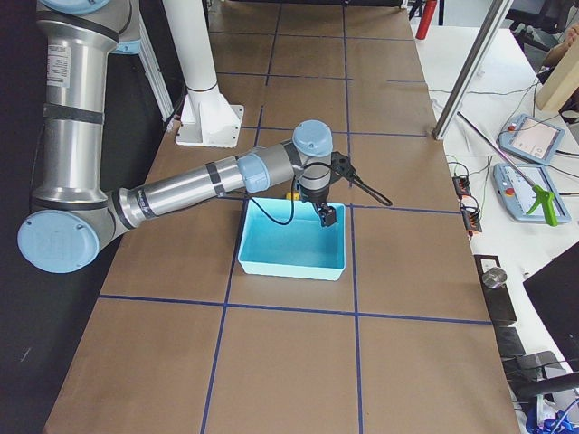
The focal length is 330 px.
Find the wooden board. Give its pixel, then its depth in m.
(555, 91), 1.646 m
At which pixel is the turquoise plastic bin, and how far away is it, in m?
(302, 248), 1.129 m
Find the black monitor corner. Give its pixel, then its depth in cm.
(553, 291), 90.7 cm
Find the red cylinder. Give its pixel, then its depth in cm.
(427, 13), 199.8 cm
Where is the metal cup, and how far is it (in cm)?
(494, 278), 108.3 cm
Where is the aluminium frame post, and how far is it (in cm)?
(494, 18), 103.0 cm
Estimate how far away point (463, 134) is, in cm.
161.6
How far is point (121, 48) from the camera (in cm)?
65.6
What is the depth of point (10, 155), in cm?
75.5
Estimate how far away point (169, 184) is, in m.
0.738
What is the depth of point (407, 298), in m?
1.036
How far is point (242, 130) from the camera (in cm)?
146.2
